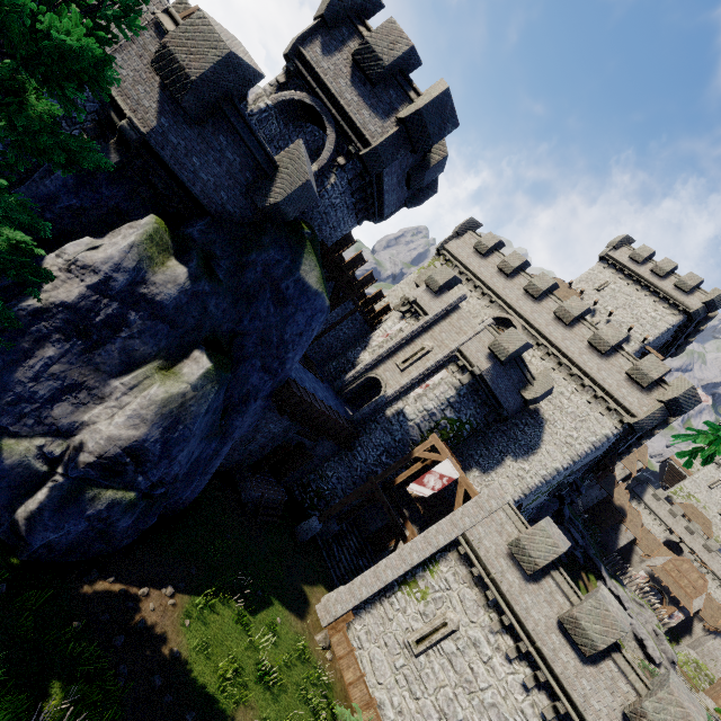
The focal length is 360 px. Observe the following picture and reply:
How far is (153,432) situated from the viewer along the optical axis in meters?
10.0

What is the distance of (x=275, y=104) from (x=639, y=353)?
38478 millimetres

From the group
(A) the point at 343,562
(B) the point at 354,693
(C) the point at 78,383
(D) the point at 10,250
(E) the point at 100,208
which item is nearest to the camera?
(D) the point at 10,250

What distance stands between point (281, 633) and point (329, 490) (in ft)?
30.0

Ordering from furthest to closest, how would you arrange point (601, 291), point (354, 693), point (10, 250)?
point (601, 291)
point (354, 693)
point (10, 250)

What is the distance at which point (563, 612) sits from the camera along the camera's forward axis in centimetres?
1445

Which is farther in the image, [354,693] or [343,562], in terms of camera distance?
[343,562]

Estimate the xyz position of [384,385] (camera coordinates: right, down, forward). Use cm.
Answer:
(163, 170, 2423)

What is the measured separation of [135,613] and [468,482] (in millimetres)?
14629

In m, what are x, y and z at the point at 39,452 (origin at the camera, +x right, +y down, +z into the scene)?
(-7.93, 2.27, 8.92)

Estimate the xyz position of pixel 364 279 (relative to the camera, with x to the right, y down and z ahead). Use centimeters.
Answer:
(27, -556, 2491)

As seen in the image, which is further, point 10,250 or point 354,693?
point 354,693

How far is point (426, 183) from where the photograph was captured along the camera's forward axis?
54.0ft

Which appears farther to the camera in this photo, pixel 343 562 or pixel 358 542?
pixel 358 542

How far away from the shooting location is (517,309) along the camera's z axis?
27.2 metres

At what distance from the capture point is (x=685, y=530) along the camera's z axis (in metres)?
59.5

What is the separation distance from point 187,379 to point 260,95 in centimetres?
1149

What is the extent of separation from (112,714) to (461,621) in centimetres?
1311

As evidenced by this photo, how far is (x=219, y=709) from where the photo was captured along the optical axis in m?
10.6

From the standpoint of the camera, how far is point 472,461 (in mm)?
24188

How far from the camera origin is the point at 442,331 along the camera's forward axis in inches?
965

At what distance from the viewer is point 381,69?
12.7m

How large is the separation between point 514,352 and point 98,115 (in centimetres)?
2062
